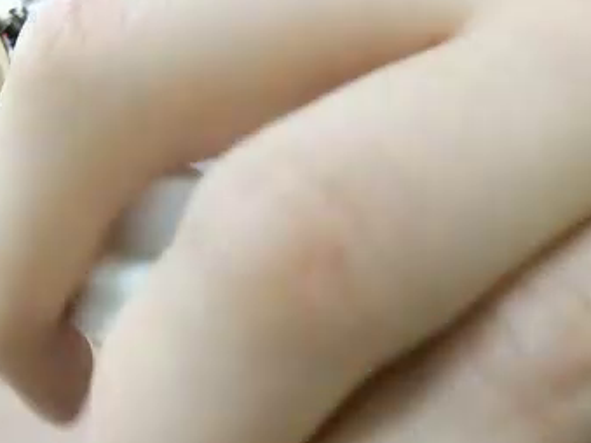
Operator: I'm checking: point (30, 415) further than 0.59m from the camera?
Robot: no
Operator: Which is farther away in this picture, point (457, 225) or point (4, 426)?
Robot: Looks like point (4, 426).
Operator: between point (0, 431) and point (292, 224) which is further from camera
Robot: It would be point (0, 431).
Operator: How far does the camera sit from point (370, 53)?
Robot: Looks like 0.063m.
